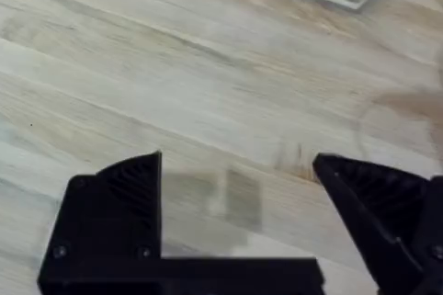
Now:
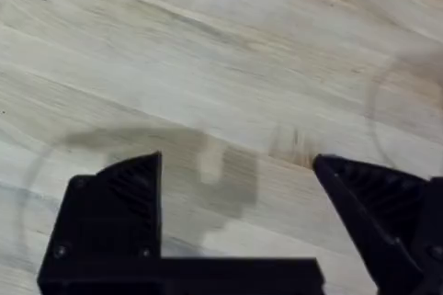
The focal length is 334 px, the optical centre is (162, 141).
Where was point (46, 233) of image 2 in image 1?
hidden
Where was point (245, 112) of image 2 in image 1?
[251, 128]
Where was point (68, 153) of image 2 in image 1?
[87, 162]
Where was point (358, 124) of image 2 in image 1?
[359, 141]
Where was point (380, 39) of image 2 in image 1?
[376, 64]
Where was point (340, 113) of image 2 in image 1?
[341, 130]
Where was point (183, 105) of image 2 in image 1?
[193, 121]
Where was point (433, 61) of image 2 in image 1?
[428, 83]
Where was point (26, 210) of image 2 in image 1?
[46, 215]
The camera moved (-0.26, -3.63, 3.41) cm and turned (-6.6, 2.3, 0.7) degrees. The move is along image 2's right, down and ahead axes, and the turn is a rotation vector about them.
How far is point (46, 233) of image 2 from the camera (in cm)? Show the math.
Same point in image 1: hidden, so can't triangulate
Depth ≈ 41.2 cm
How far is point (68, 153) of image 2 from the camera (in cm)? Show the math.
Same point in image 1: (87, 162)
Lens distortion: small
Without the rotation = (87, 162) rotated by (6.6, -2.3, -0.7) degrees = (73, 125)
Shift in y = 125 - 153 = -28 px
Pixels from centre = 125 - 141 = -16 px
Depth = (focal length * move down - pixels from centre * move ahead) / shift = (334 * (-3.63) - (-16) * 3.41) / (-28) = (-1212.42 - (-54.56)) / (-28) = -1157.86 / (-28) = 41.4 cm
